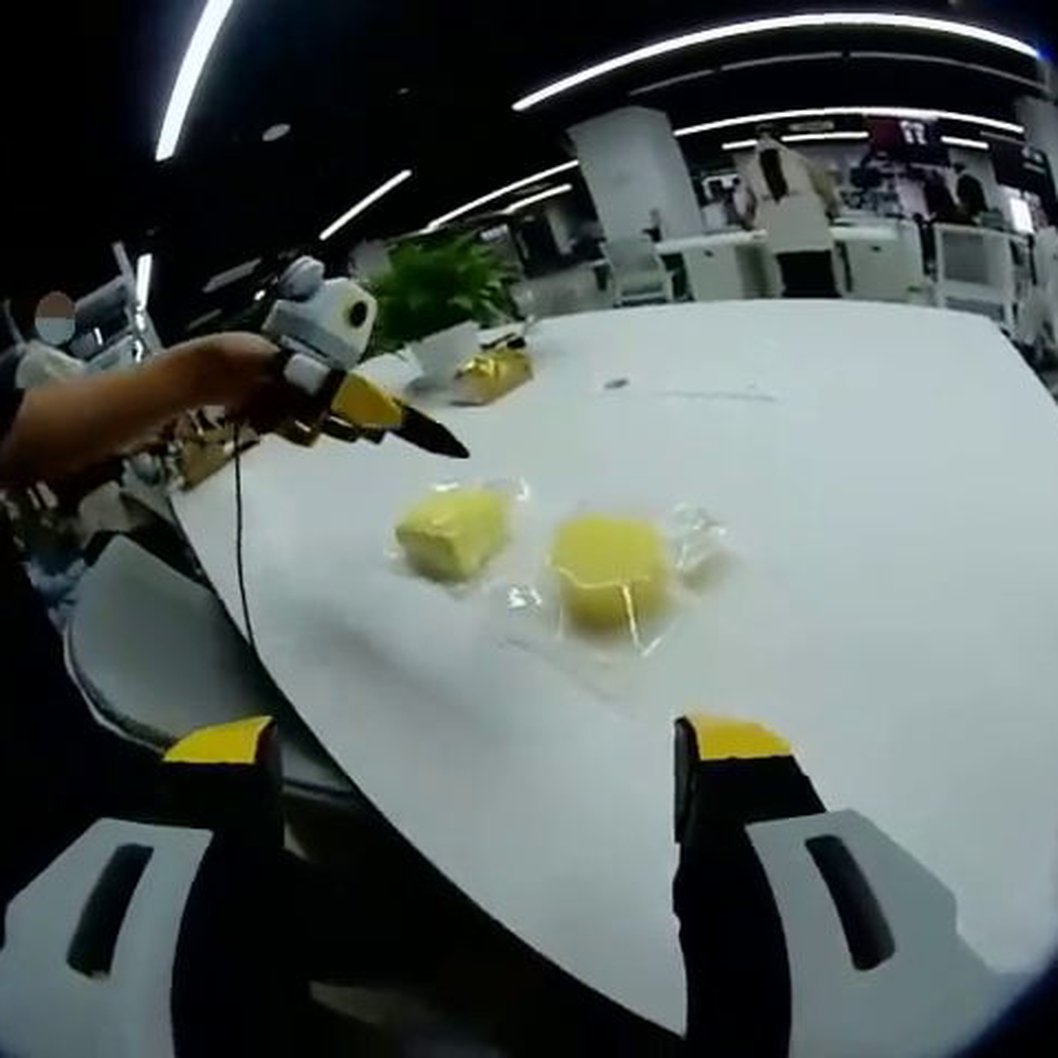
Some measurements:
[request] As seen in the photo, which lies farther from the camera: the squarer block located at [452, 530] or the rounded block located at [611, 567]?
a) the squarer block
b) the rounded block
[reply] a) the squarer block
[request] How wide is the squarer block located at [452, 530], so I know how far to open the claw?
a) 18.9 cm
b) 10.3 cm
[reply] b) 10.3 cm
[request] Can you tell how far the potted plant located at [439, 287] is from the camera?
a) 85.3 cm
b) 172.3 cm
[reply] a) 85.3 cm
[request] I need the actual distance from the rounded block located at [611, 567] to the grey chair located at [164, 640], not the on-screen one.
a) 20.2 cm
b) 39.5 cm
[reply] b) 39.5 cm
